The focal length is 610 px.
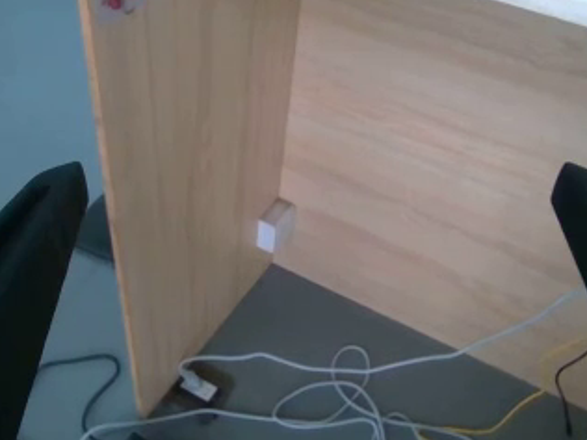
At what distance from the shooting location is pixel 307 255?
4.290 feet

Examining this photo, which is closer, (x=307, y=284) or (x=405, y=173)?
(x=405, y=173)

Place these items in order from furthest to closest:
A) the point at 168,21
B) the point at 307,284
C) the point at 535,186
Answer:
the point at 307,284, the point at 535,186, the point at 168,21

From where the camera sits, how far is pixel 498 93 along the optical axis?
0.905m

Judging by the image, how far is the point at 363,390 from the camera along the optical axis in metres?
1.187

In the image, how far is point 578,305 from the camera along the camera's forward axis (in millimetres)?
1067

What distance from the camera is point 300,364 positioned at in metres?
1.219

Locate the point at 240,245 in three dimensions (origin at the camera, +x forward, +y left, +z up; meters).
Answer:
(1.163, 0.102, -0.050)

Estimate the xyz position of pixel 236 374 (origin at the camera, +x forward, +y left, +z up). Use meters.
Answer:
(1.209, 0.113, -0.304)

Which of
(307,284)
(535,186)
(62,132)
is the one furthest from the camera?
(62,132)

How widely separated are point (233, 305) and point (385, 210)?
38.2 cm

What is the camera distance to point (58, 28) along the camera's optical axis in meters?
1.971

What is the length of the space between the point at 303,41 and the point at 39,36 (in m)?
1.309

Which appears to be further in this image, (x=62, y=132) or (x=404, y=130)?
(x=62, y=132)

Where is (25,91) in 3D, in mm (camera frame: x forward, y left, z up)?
(1773, 795, 378)

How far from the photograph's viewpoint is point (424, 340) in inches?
49.35

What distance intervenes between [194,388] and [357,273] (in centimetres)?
40.0

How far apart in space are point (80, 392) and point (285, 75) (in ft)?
2.395

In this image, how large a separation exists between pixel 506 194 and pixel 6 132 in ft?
4.385

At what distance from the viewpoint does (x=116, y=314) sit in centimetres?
129.4

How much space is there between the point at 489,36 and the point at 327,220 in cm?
48.8

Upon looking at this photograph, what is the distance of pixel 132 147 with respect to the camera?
0.736m
